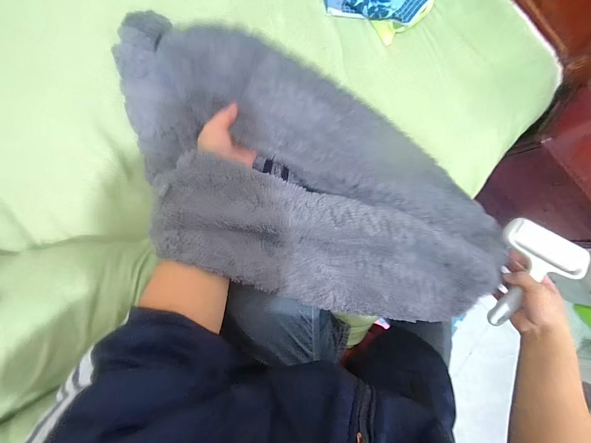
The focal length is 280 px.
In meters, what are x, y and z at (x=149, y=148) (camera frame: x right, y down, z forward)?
(-0.212, -0.106, 0.415)

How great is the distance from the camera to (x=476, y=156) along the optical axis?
59.4 cm

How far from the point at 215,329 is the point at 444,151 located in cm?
55.7

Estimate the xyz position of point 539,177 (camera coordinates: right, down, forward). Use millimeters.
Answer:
(750, -134, 829)

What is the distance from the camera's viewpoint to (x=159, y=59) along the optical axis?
37.4 centimetres

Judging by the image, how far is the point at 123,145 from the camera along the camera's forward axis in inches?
18.62

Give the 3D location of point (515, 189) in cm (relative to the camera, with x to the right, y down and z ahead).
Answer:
(74.2, -10.6, 91.2)

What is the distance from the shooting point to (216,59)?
1.268ft

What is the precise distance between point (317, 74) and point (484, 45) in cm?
40.8

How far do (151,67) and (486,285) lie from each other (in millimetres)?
588

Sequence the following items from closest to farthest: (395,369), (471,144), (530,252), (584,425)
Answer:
1. (584,425)
2. (530,252)
3. (395,369)
4. (471,144)

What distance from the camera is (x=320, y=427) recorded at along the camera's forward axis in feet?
0.684

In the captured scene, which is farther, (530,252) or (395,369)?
(395,369)

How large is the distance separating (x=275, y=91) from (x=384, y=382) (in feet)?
1.742

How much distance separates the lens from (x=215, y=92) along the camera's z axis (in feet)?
1.248

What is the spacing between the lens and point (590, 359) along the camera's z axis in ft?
3.774

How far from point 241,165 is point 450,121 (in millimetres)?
479

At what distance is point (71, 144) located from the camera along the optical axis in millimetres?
465

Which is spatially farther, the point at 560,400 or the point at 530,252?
the point at 530,252

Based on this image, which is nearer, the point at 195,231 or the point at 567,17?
the point at 195,231

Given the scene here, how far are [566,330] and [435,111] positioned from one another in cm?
43.6

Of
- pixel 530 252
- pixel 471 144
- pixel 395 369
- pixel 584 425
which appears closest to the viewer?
pixel 584 425

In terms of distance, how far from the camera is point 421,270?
432 millimetres
